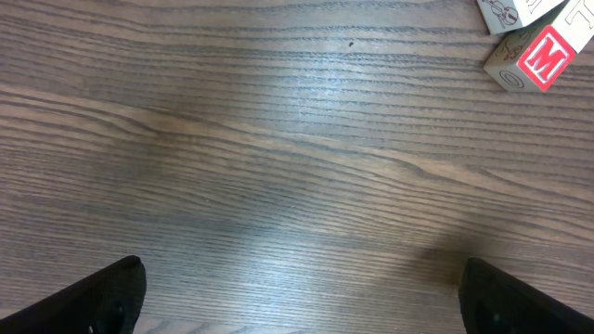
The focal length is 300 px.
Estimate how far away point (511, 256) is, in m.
0.261
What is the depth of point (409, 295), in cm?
25.8
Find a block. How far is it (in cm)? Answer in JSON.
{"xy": [531, 58], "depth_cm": 18.7}
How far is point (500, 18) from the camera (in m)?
0.194
